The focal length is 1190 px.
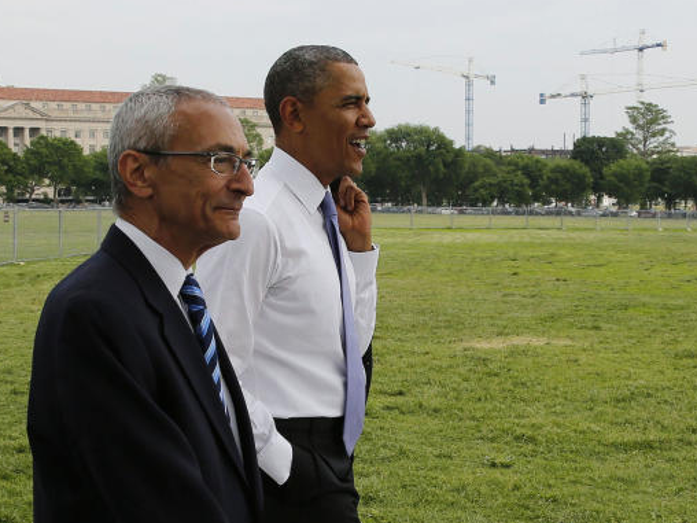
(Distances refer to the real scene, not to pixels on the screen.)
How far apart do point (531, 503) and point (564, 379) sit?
465 cm

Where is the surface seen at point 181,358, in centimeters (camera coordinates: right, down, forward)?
(-26, 15, 189)

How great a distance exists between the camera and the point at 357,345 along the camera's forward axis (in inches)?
110

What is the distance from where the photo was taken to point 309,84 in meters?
2.81

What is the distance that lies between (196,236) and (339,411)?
2.66 ft

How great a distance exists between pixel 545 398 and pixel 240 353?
7845 millimetres

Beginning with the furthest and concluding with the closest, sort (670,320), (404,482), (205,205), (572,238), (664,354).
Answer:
(572,238)
(670,320)
(664,354)
(404,482)
(205,205)

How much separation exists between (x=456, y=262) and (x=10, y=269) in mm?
10264

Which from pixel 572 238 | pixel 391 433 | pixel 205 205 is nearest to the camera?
pixel 205 205

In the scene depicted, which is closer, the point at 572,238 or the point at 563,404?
the point at 563,404

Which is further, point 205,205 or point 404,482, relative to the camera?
point 404,482

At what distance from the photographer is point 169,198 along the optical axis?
199 cm

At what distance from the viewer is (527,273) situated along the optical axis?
25.6 metres

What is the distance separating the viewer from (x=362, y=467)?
7.65 m

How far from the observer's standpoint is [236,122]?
1953mm

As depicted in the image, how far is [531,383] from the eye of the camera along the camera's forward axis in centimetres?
1094

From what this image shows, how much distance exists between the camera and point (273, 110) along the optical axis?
2.85m

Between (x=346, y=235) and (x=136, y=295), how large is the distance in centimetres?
115

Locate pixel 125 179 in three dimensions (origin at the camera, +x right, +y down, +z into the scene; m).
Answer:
(-0.35, -0.13, 1.99)

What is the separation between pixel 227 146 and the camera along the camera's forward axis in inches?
79.4

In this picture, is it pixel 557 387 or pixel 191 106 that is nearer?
pixel 191 106

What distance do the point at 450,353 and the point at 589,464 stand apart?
18.1 ft

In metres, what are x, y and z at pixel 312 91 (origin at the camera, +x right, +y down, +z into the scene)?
(-0.08, -0.39, 2.81)
